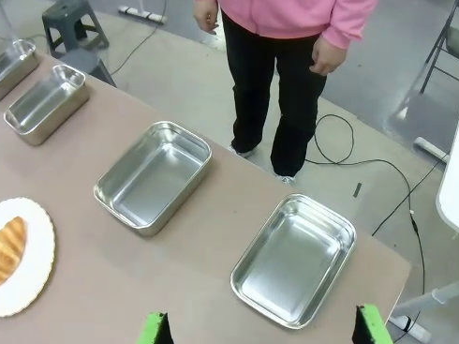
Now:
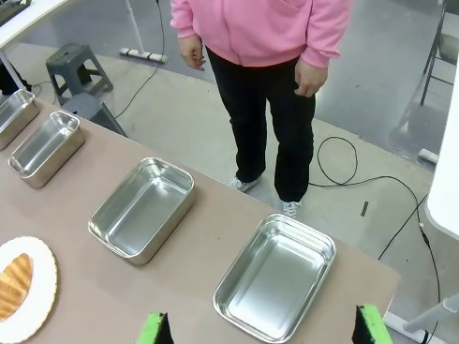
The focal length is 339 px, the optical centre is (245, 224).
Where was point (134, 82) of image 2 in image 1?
[131, 41]
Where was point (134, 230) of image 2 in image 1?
[141, 197]
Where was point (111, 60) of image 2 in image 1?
[108, 17]
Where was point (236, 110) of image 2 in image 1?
[243, 78]
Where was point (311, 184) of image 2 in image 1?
[307, 160]
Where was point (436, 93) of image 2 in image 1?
[438, 84]
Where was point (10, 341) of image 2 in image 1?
[1, 313]
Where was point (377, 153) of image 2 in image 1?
[373, 136]
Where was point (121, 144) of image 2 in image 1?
[129, 104]
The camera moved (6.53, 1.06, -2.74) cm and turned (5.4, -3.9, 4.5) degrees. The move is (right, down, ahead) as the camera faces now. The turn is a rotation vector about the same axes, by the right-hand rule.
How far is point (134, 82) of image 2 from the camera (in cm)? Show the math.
Match in image 1: (131, 41)
Lens distortion: too large to triangulate
Estimated depth ≈ 230.3 cm
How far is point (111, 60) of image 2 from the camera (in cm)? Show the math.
Match in image 1: (108, 17)
Lens distortion: too large to triangulate
Estimated depth ≈ 250.0 cm
